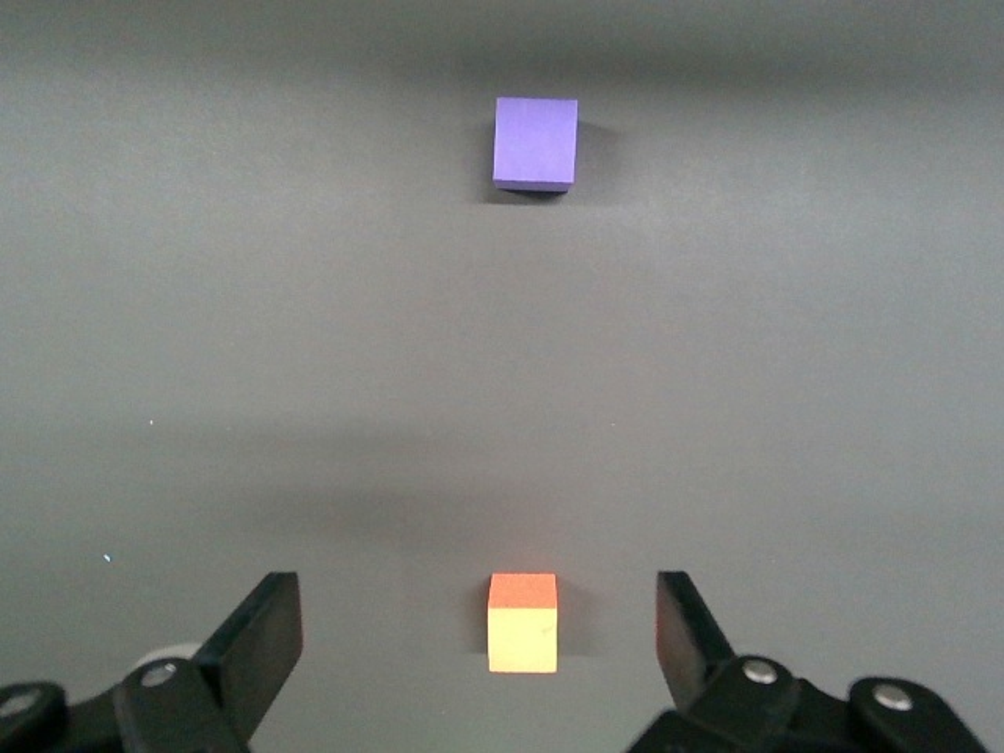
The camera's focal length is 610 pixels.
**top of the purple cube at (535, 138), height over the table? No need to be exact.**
6 centimetres.

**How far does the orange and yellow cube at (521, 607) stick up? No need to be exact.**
6 centimetres.

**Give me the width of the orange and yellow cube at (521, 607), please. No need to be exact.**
6 centimetres.

